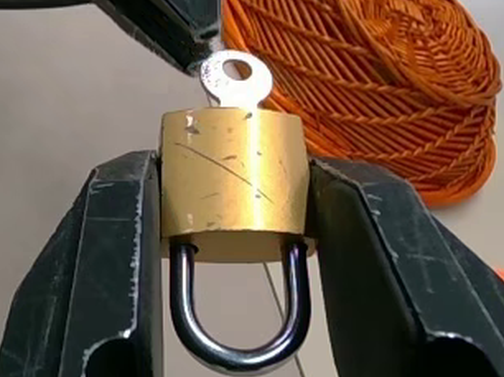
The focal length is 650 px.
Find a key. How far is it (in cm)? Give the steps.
Position in the image: (236, 78)
Edges: (199, 74), (272, 83)
Apparent span = √((272 − 199)² + (83 − 74)²) = 74 px
Physical span ≈ 1.3 cm
Depth = focal length × physical span / apparent span = 650 × 1.3 / 74 = 11.4 cm
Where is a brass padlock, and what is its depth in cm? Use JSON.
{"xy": [236, 183], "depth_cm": 9.7}
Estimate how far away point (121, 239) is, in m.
0.07
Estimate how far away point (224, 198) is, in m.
0.10
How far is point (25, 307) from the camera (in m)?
0.07
